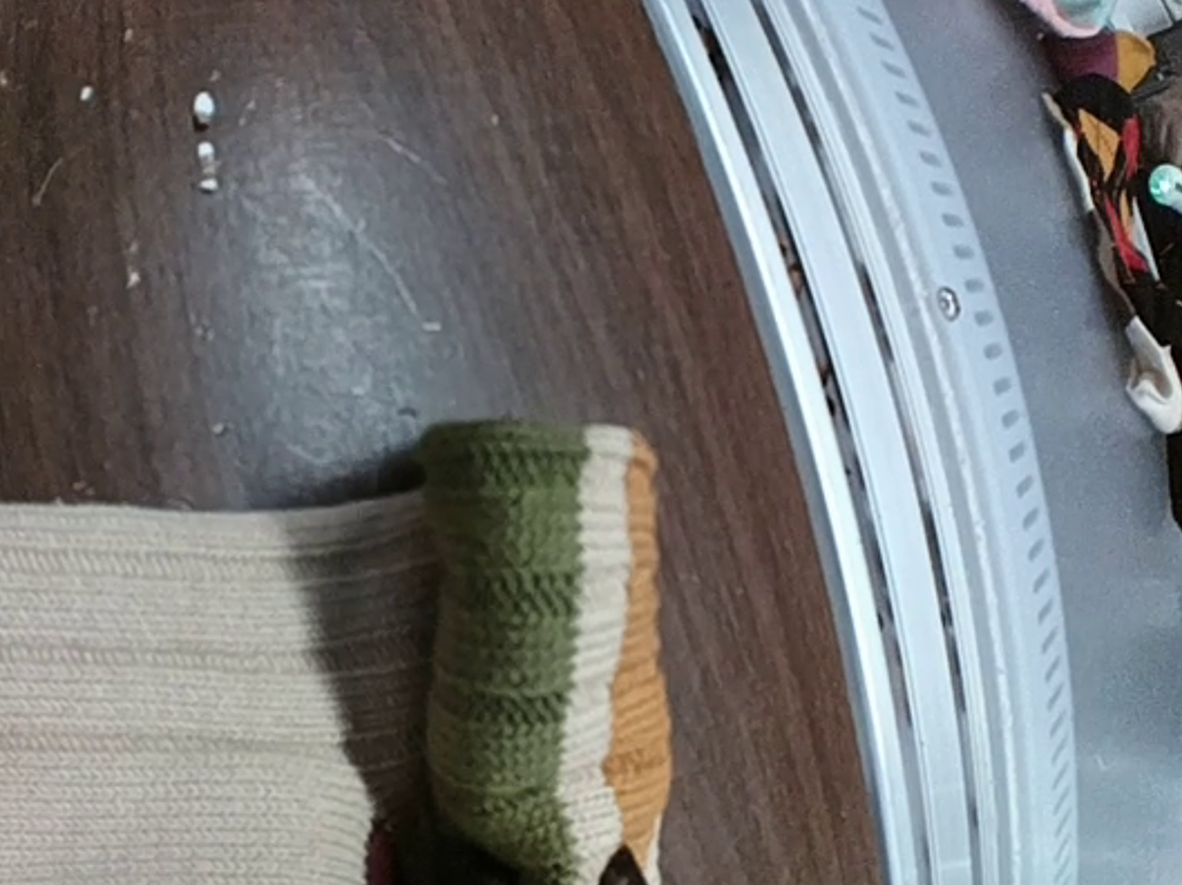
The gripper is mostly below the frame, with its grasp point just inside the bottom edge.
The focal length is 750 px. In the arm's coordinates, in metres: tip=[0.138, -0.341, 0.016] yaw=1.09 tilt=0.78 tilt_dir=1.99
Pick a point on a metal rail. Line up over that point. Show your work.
Metal rail: at (859, 443)
Going straight down, the gripper lands at: (503, 848)
Offset right in the image ≈ 0.094 m
Offset up in the image ≈ 0.074 m
Image right, in the arm's axes = (cos(yaw), sin(yaw)) = (cos(1.09), sin(1.09)) = (0.462, 0.887)
Image up, in the arm's axes = (-sin(yaw), cos(yaw)) = (-0.887, 0.462)
Move = offset right * image right + offset up * image up = 0.094 * (0.462, 0.887) + 0.074 * (-0.887, 0.462) = (-0.022, 0.118) m
New position = tip + move = (0.138, -0.341) + (-0.022, 0.118) = (0.116, -0.223) m
Distance to move = sqrt((-0.022)^2 + 0.118^2) = 0.120 m
Lined up before moving (within 0.02 m)? 0.120 >= 0.02, so no
